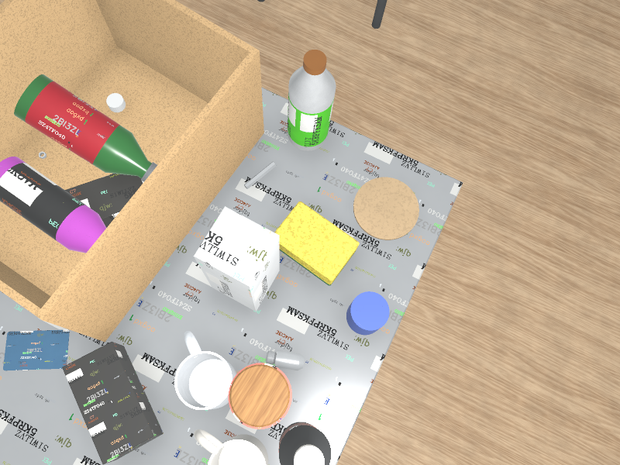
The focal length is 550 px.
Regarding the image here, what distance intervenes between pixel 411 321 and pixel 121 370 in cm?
94.6

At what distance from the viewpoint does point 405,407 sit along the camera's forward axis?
56.70 inches

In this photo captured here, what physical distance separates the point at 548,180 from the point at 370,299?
3.635ft

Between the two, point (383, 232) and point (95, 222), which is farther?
point (383, 232)

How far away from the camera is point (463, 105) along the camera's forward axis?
171.2 cm

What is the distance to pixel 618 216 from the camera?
1.630 metres

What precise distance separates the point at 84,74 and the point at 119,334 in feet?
1.387

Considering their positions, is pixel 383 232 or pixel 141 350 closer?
pixel 141 350

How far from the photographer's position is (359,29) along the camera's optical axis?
1773 mm

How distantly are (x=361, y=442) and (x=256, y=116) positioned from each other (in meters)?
0.944

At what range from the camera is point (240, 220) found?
0.658 metres

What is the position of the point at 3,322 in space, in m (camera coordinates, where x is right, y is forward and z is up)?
(-0.437, 0.790, -0.128)

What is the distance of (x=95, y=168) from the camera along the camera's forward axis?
2.830 feet

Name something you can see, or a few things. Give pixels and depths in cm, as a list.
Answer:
- sponge [315, 242]: 80.8 cm
- cap [115, 102]: 88.1 cm
- mug [233, 449]: 75.3 cm
- jar [260, 396]: 63.3 cm

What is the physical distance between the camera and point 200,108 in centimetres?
90.2

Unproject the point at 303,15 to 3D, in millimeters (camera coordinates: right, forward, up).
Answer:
(-21, 1778, 697)

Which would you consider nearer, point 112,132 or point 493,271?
point 112,132

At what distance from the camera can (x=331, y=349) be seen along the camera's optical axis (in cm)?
80.3
